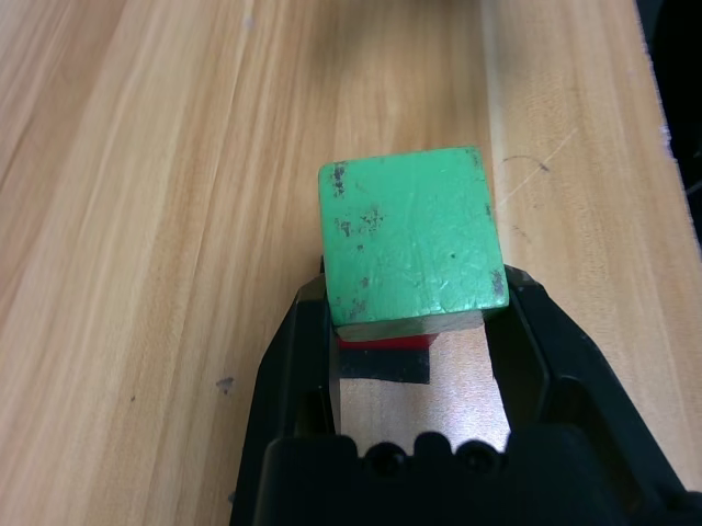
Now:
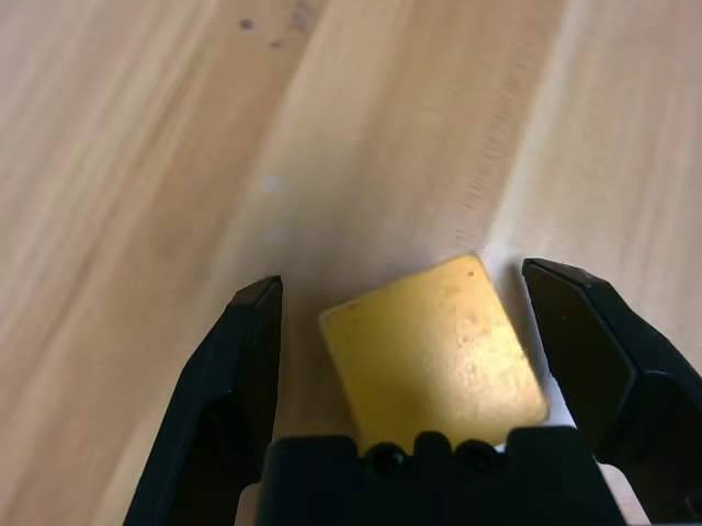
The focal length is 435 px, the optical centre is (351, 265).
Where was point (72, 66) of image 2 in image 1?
out of view
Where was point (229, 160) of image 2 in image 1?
out of view
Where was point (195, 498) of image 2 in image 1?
on the gripper
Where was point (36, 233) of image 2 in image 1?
out of view
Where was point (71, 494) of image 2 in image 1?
out of view
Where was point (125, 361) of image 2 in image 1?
out of view
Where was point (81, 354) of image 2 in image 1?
out of view
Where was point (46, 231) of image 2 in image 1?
out of view
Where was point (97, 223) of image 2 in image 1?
out of view
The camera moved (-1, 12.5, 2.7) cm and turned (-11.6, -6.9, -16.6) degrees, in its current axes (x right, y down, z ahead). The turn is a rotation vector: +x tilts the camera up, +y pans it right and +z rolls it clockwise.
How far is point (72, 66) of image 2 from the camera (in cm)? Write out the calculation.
Match in image 1: out of view, so can't triangulate
Depth ≈ 14.9 cm
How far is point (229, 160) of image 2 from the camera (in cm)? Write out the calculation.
Match in image 1: out of view, so can't triangulate
Depth ≈ 14.1 cm
